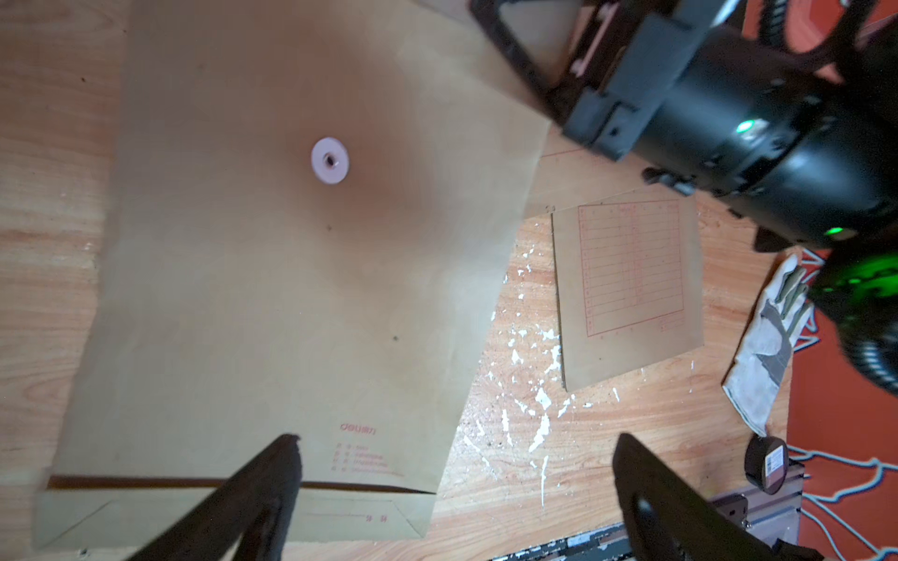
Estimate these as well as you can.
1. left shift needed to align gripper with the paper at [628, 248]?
no
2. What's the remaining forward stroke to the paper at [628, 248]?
approx. 27.9 centimetres
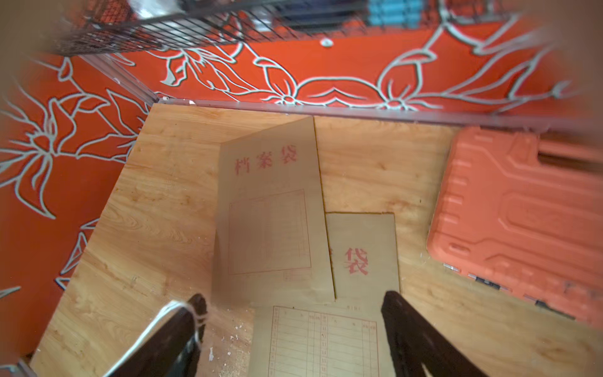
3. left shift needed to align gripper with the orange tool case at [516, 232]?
no
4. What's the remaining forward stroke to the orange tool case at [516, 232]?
approx. 14.2 centimetres
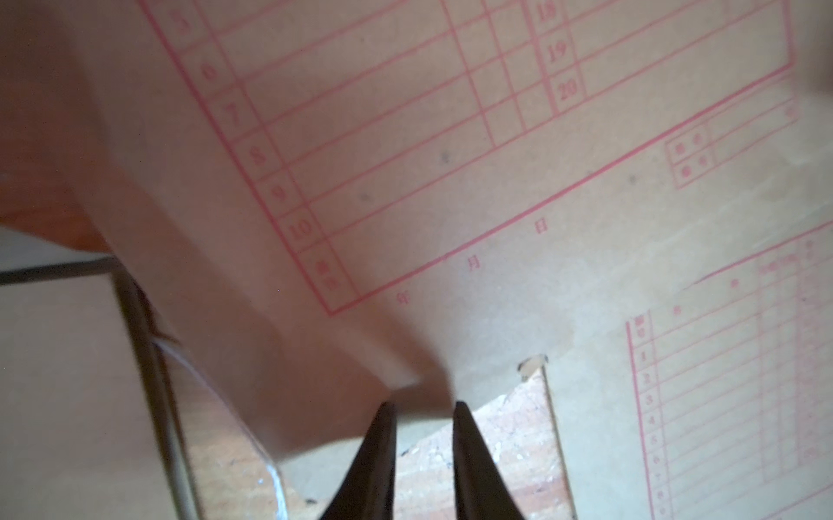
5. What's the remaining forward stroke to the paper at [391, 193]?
approx. 2.0 centimetres
